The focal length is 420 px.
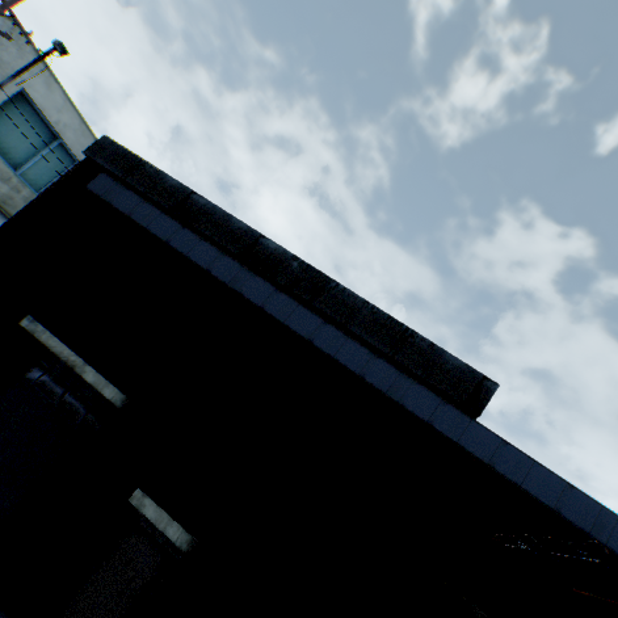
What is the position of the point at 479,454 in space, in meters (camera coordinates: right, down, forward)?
(2.17, 1.86, 4.99)

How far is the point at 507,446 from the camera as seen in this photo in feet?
16.4

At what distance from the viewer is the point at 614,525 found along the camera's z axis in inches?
175

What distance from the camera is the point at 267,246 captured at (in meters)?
8.44

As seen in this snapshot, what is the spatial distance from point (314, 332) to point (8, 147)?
1823 cm

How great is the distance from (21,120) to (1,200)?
129 inches

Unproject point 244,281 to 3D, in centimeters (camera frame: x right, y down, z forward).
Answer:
(-94, -37, 652)

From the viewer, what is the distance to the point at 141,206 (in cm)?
739

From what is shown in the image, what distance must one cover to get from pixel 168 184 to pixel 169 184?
0.09ft

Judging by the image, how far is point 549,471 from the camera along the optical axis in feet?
15.8

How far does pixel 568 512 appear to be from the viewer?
4574mm

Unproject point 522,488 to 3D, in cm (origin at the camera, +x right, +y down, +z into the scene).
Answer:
(263, 222, 475)

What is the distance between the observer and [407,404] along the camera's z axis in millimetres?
5385

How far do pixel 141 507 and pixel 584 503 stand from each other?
20.4 feet

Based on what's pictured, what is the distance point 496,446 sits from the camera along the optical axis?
501 centimetres

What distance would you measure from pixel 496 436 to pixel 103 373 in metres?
6.52

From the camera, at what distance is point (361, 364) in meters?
5.72
